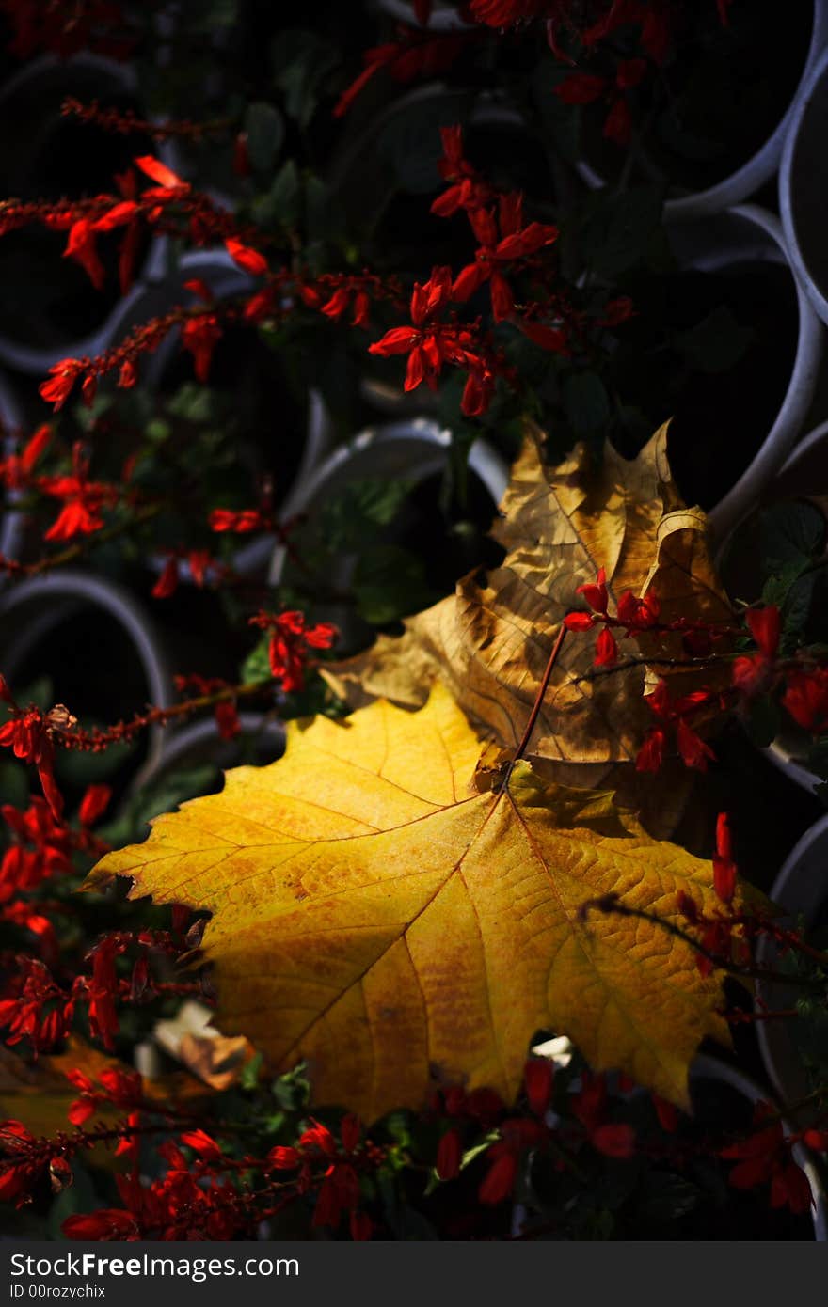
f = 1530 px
Operator: Am I right that the leaf stem at pixel (536, 703) is closer to the camera than pixel (695, 459), or not?
Robot: Yes
Operator: does pixel (399, 823) exceed 82 cm in distance from the camera
Robot: No
Operator: Which of pixel (627, 574) and pixel (25, 1087) is at the front, depth-wise?
Robot: Of pixel (627, 574) and pixel (25, 1087), the one in front from the camera's view is pixel (627, 574).
Operator: Distance of the red flower at pixel (439, 344) from camera < 110 cm?
Robot: Yes
Operator: what is distance between the leaf stem at pixel (536, 703) and the red flower at pixel (439, 344)
Robot: A straight line from the leaf stem at pixel (536, 703) to the red flower at pixel (439, 344) would be 10.9 cm long.
Operator: Any idea how far pixel (627, 574) is from pixel (695, 459)?
Robot: The actual distance between pixel (627, 574) and pixel (695, 459) is close to 10.7 cm.
